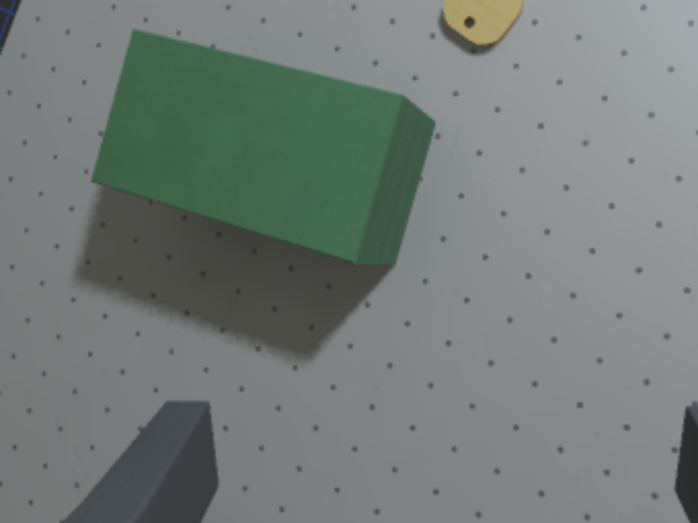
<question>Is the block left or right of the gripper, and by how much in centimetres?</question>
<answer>5.6 cm left</answer>
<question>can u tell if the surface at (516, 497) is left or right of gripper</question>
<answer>right</answer>
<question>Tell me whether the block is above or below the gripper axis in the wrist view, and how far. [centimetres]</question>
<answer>4.1 cm up</answer>
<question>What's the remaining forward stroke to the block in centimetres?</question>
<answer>around 9.4 cm</answer>
